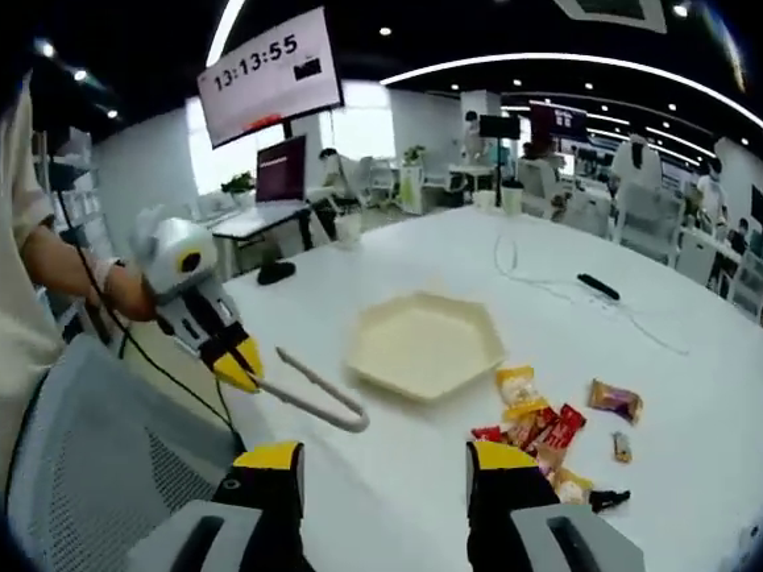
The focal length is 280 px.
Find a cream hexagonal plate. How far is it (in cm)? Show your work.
Location: (421, 344)
Opposite edges: (356, 332), (498, 362)
Size in pixels = sqrt((498 - 356)^2 + (362 - 332)^2) = 145 px
Physical size ≈ 20.0 cm
Distance = focal length * physical size / size in pixels = 280 * 20.0 / 145 = 38.6 cm
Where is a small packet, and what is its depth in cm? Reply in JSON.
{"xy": [522, 400], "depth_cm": 27.1}
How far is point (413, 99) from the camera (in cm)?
447.0
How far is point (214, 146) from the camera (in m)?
0.777
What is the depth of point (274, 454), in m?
0.087
